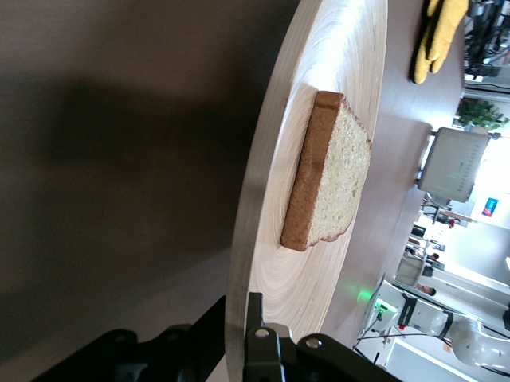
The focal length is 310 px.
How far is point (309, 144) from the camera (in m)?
0.190
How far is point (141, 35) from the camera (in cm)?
12.5
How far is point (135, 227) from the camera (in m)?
0.153
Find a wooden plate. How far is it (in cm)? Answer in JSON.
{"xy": [333, 47], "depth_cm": 19.4}
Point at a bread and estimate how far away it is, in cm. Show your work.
Location: (333, 165)
Edge pixels: (313, 244), (348, 104)
Apparent size = √((348 − 313)² + (244 − 104)²) = 144 px
Real size ≈ 9.6 cm
Depth = focal length × real size / apparent size = 310 × 9.6 / 144 = 20.7 cm
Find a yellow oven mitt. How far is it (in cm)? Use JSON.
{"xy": [445, 13], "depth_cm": 47.9}
